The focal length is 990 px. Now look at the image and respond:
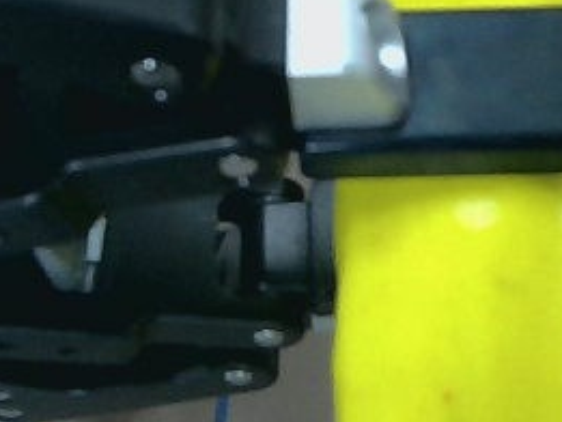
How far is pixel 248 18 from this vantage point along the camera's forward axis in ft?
0.425

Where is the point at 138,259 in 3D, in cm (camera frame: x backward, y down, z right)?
(-18.5, 0.9, -2.6)

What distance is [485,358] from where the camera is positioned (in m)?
0.134

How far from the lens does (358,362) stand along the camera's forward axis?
0.141 metres

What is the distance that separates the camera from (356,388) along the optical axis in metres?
0.141

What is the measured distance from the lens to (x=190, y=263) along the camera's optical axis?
187 millimetres

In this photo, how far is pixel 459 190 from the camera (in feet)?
0.456

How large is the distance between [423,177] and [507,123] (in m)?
0.014

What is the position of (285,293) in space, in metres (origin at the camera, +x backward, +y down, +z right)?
(-0.187, 0.015, 0.001)

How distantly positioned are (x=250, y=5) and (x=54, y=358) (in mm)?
89

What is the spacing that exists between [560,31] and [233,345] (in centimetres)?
9.0

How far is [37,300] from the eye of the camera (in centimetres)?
18.1

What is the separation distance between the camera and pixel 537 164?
0.137m

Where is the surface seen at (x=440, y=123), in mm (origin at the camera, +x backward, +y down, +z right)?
(-134, -12, 22)

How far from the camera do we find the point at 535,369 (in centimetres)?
13.4

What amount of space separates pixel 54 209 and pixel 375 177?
46 millimetres

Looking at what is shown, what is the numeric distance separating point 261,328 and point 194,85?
0.076m

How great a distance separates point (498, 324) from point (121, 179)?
0.185 ft
